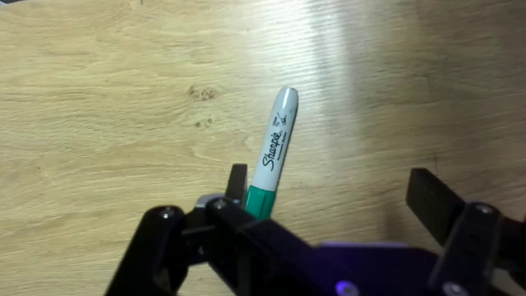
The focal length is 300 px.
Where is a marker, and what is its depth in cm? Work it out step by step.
Position in the image: (261, 189)
Edge pixels: (261, 149), (284, 156)
Size in the image = sqrt((284 - 261)^2 + (156 - 149)^2) = 24 px
True size: about 2.0 cm
Distance = focal length * true size / size in the image = 300 * 2.0 / 24 = 25.0 cm
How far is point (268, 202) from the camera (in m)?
0.251
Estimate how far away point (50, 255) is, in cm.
28.9
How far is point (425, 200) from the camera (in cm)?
14.4
